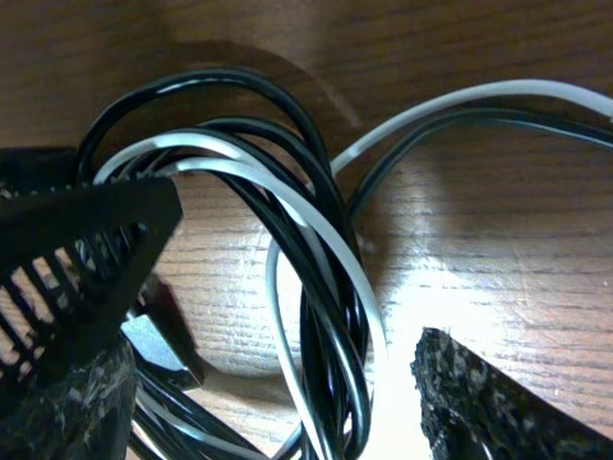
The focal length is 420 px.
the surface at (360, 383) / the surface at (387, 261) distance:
3.6cm.
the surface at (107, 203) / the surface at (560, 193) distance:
10.7cm.
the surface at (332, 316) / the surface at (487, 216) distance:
4.8cm.
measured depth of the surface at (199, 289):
14.5cm.
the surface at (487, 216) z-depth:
11.2cm.
